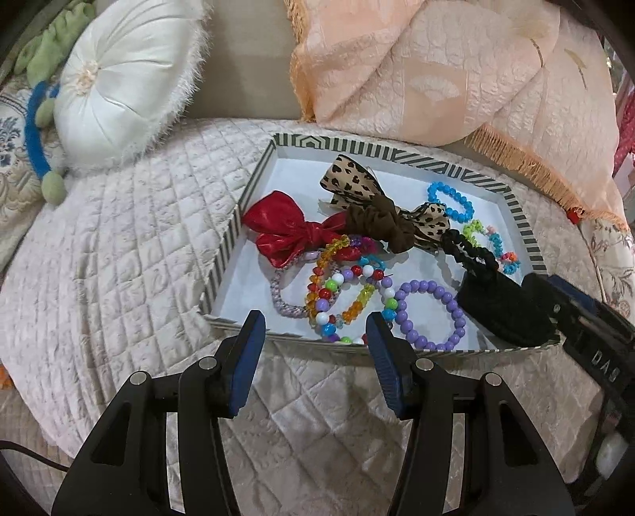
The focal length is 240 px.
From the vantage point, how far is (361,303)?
0.189 m

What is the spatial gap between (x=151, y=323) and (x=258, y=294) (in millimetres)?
103

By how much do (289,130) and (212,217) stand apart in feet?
0.668

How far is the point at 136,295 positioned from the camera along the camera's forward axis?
7.38 inches

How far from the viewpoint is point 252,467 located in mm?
120

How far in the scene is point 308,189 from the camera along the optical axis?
0.260 m

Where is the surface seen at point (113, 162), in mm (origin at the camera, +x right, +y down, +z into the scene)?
(-330, -161, 278)

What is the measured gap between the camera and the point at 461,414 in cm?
14.5

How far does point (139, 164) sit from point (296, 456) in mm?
424

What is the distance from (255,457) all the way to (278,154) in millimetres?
313

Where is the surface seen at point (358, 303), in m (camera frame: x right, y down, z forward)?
(0.034, 0.033, 0.187)

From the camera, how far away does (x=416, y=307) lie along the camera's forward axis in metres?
0.193

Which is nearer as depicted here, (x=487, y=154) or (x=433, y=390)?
(x=433, y=390)

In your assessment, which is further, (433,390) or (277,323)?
(277,323)

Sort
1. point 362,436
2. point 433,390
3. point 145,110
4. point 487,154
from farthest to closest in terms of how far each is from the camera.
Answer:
point 487,154 → point 145,110 → point 362,436 → point 433,390

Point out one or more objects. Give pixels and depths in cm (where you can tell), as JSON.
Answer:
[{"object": "striped-rim tray", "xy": [226, 246], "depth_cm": 18.5}, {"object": "purple bead bracelet", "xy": [433, 314]}, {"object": "red bow", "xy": [286, 232], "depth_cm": 19.8}, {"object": "leopard bow", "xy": [349, 181], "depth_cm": 20.9}, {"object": "brown scrunchie", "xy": [381, 222], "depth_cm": 18.9}, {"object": "white round cushion", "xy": [123, 79]}]

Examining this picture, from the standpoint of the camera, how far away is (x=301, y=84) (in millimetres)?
295

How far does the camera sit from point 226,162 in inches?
11.58
